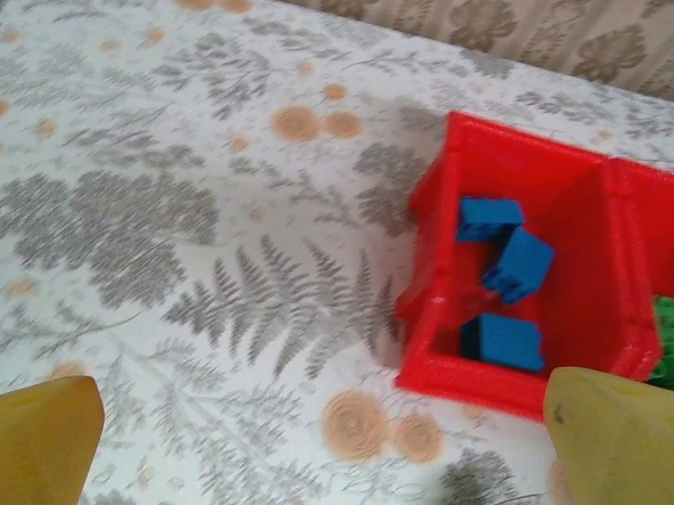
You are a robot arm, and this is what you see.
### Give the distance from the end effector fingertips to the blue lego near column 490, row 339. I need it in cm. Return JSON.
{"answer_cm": 21.6}

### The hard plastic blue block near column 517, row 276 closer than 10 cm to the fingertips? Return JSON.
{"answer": false}

